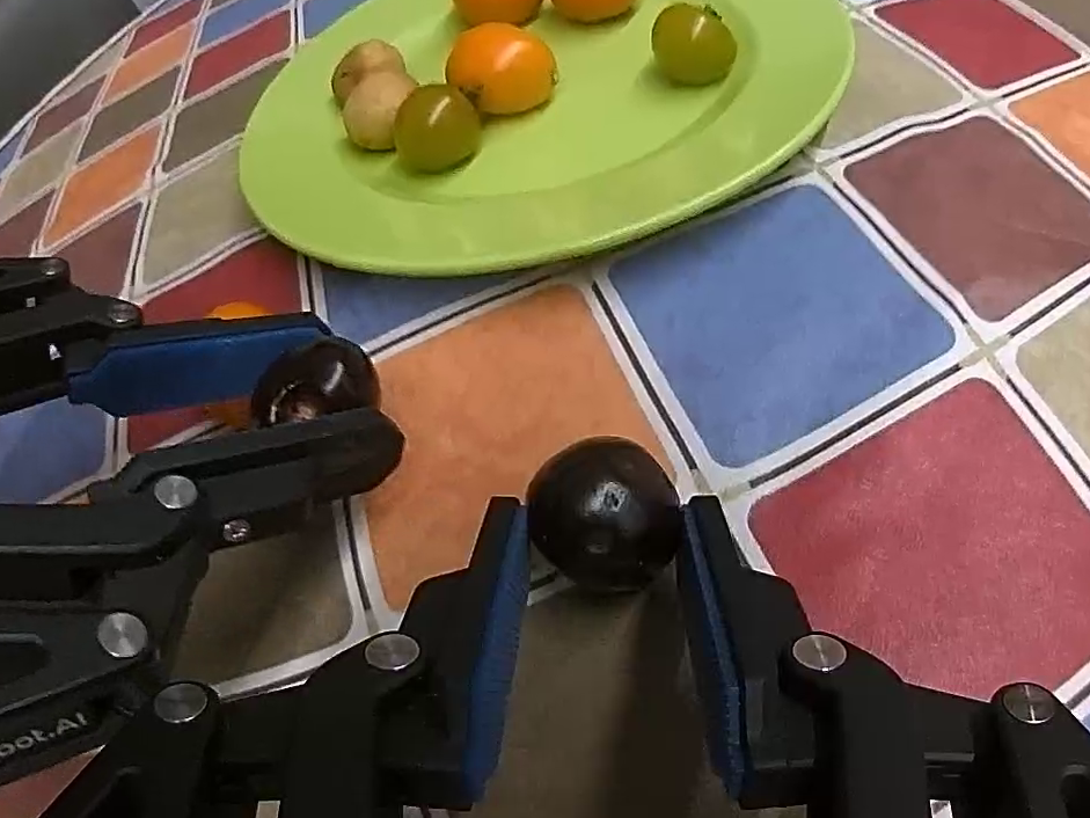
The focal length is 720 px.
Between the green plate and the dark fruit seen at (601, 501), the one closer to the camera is the dark fruit.
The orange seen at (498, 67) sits 21.8cm from the camera.
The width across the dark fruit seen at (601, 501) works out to 2.7cm.
